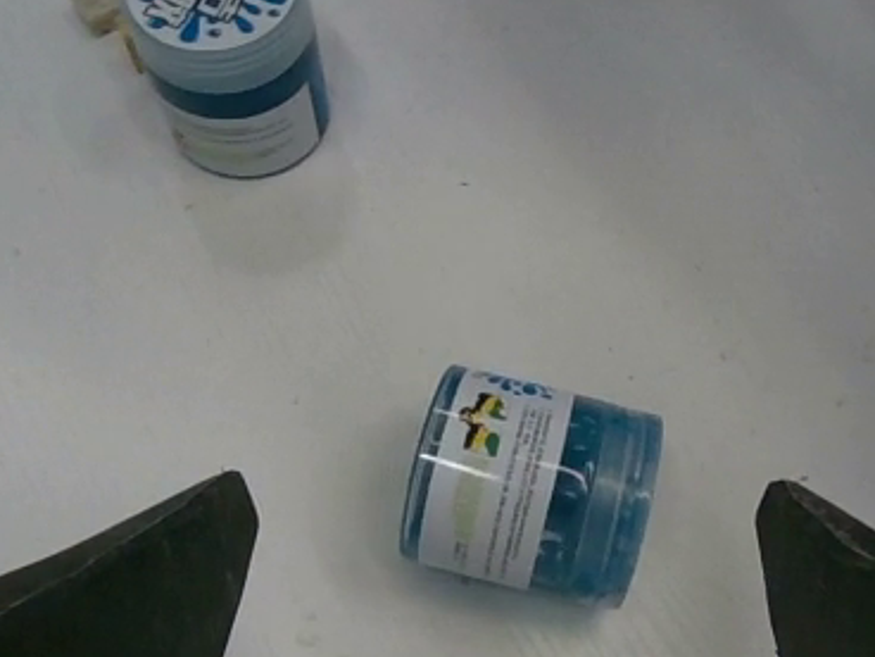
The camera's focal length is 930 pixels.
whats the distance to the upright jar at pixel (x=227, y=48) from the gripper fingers 23.3 cm
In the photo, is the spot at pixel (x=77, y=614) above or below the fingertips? below
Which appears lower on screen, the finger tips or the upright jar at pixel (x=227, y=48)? the finger tips
